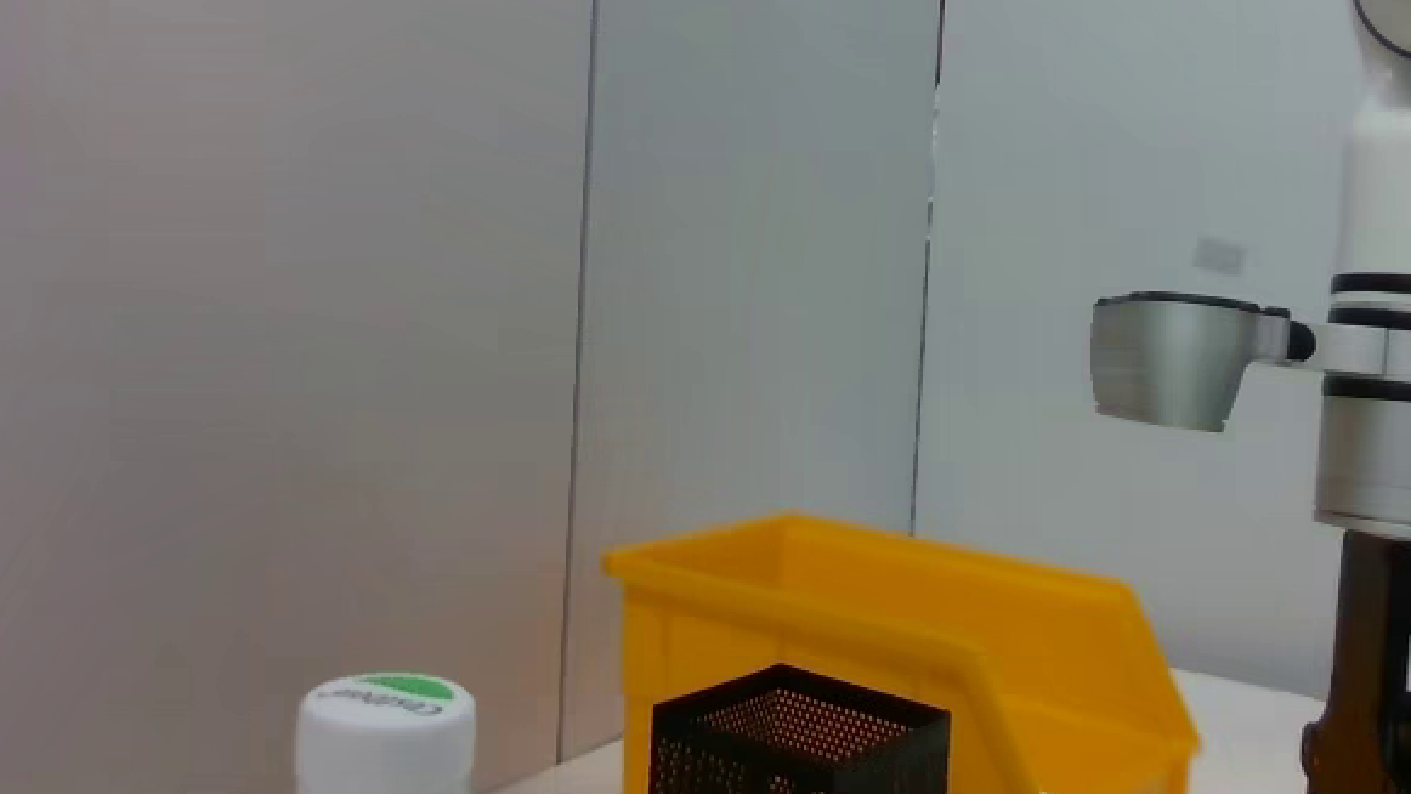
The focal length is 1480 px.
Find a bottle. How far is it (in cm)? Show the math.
Pixel: (382, 741)
Edge pixels: (297, 761), (472, 761)
Size in the image = 472 − 297 = 175 px
True size ≈ 3.1 cm
Depth = focal length × true size ÷ size in the image = 1480 × 3.1 ÷ 175 = 26.2 cm
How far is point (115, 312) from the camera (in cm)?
49.8
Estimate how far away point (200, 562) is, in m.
0.535
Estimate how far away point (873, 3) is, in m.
0.961
